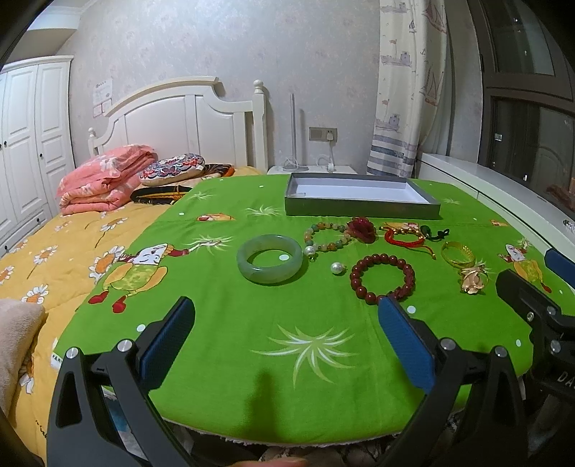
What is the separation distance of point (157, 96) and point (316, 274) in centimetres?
157.2

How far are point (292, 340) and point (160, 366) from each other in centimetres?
12.5

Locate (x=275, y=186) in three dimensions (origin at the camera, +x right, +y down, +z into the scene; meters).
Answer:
(-0.028, -0.119, 0.519)

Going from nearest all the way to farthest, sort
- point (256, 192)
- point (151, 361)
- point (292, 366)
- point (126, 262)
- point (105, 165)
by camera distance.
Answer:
point (151, 361), point (292, 366), point (126, 262), point (256, 192), point (105, 165)

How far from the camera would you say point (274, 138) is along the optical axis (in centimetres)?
128.8

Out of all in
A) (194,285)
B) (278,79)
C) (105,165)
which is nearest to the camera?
(194,285)

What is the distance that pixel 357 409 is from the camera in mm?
114

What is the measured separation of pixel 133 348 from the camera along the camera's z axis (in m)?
0.06

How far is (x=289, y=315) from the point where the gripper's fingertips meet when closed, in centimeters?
7.7

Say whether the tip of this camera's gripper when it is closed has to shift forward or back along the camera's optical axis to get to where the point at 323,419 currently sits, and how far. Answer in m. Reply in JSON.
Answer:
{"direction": "back", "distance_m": 0.020}

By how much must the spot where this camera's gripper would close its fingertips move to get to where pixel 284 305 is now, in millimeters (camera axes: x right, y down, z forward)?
(-2, 32, 77)

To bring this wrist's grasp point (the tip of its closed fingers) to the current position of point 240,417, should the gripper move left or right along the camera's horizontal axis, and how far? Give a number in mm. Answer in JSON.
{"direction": "left", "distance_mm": 32}

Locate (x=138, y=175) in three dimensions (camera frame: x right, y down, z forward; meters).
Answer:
(-0.897, -0.368, 1.085)

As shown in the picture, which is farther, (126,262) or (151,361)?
(126,262)

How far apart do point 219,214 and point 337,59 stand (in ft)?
4.20

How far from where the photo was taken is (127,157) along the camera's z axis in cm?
103.5

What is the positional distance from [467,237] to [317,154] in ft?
3.81

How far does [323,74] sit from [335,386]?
1442mm

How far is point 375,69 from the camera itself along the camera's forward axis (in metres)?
1.01

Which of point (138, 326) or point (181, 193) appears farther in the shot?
point (181, 193)

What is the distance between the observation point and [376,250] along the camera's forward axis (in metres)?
0.28

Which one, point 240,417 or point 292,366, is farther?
point 292,366

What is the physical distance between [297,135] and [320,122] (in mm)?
164

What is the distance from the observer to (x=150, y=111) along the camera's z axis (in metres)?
1.14

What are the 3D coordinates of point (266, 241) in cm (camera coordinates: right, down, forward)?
(-2.6, 0.7, 28.6)

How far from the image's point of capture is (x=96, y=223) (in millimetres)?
796

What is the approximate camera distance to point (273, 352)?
163 mm
